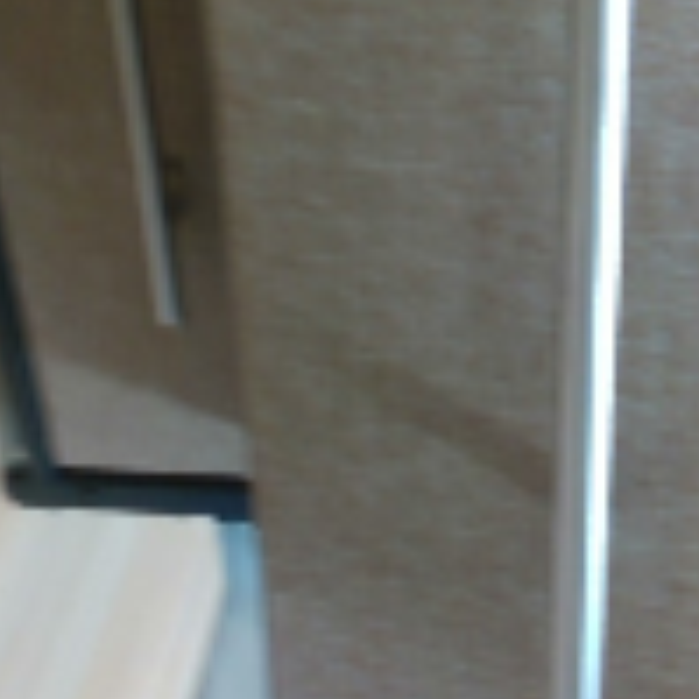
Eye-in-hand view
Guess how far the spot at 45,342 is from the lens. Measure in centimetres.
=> 47.1 centimetres from the camera.
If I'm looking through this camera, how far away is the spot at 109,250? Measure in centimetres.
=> 44.3 centimetres or so.
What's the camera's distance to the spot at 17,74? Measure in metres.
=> The spot at 17,74 sits about 0.414 metres away.
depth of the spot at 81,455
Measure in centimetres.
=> 49.2 centimetres.
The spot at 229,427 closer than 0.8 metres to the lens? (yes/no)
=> Yes.
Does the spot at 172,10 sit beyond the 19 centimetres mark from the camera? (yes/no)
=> Yes.
